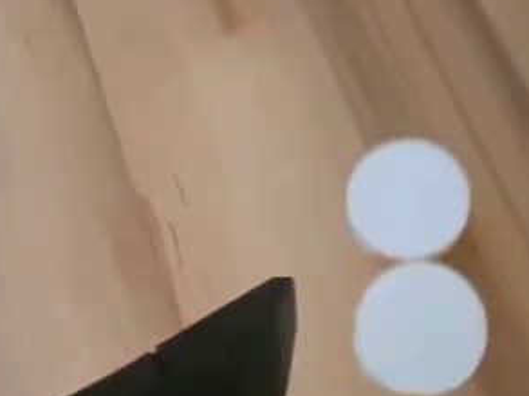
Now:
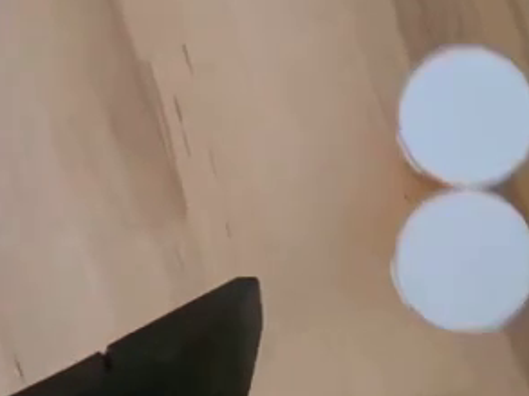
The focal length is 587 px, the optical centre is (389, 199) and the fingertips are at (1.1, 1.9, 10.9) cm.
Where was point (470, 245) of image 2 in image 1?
[421, 310]
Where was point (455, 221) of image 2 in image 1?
[405, 291]
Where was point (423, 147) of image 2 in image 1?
[369, 229]
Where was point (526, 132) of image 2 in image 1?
[461, 203]
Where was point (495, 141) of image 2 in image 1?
[432, 215]
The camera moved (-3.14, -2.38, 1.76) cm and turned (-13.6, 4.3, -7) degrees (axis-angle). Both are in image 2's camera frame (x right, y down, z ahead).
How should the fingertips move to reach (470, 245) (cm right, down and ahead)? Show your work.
Same point in image 1: (421, 310)
Lens distortion: small
Without the rotation = (421, 310) rotated by (13.6, -4.3, 7) degrees = (372, 170)
Parallax in x = 372 - 470 = -98 px
Pixels from centre = 372 - 389 = -17 px
Depth = (focal length * move right - pixels from centre * move ahead) / parallax = (587 * (-3.14) - (-17) * 1.76) / (-98) = (-1843.18 - (-29.92)) / (-98) = -1813.26 / (-98) = 18.5 cm
Right of the camera = (x - centre x) * depth / focal length = (470 - 389) * 18.5 / 587 = 2.6 cm
Down from the camera = (y - centre y) * depth / focal length = (245 - 199) * 18.5 / 587 = 1.4 cm
From the fingertips = (right, down, depth) - fingertips = (2.6, 1.4, 18.5) - (1.1, 1.9, 10.9) = (1.5, -0.5, 7.6) cm
Between the fingers? no
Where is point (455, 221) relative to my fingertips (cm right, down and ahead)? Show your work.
Same point in image 1: (405, 291)
Lens distortion: small
Without the rotation = (405, 291) rotated by (13.6, -4.3, 7) degrees = (358, 150)
Parallax in x = 358 - 455 = -97 px
Pixels from centre = 358 - 389 = -31 px
Depth = (focal length * move right - pixels from centre * move ahead) / parallax = (587 * (-3.14) - (-31) * 1.76) / (-97) = (-1843.18 - (-54.56)) / (-97) = -1788.62 / (-97) = 18.4 cm
Right of the camera = (x - centre x) * depth / focal length = (455 - 389) * 18.4 / 587 = 2.1 cm
Down from the camera = (y - centre y) * depth / focal length = (221 - 199) * 18.4 / 587 = 0.7 cm
From the fingertips = (right, down, depth) - fingertips = (2.1, 0.7, 18.4) - (1.1, 1.9, 10.9) = (1.0, -1.2, 7.5) cm
Between the fingers? no
